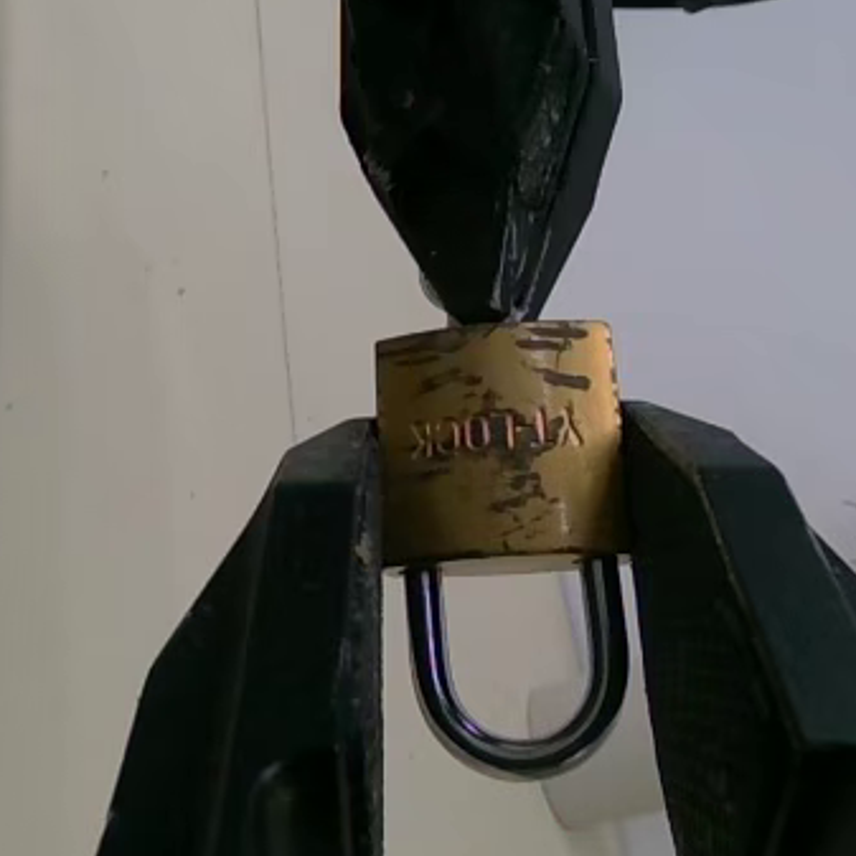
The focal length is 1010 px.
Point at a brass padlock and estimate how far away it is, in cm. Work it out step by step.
Pixel: (496, 415)
Endpoints: (495, 326), (514, 776)
Size in pixels = √((514 - 495)² + (776 - 326)²) = 450 px
True size ≈ 4.3 cm
Depth = focal length × true size / size in pixels = 1010 × 4.3 / 450 = 9.7 cm
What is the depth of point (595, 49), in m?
0.11
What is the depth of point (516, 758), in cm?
9.5
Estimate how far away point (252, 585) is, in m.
0.07
